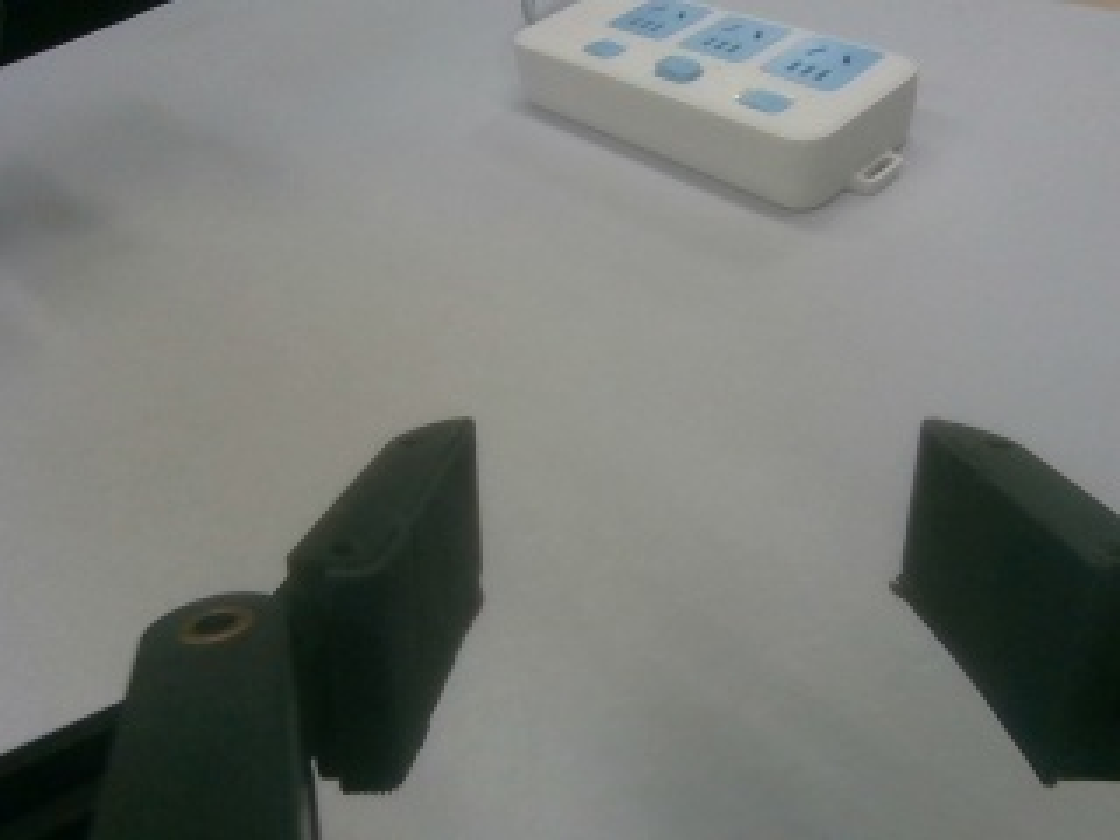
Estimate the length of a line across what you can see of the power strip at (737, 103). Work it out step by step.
True span ≈ 16.8 cm
Edges: (517, 46), (903, 146)
Span in pixels = √((903 − 517)² + (146 − 46)²) = 399 px
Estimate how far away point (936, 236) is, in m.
0.257
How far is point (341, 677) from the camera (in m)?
0.068
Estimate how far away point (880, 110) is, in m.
0.264
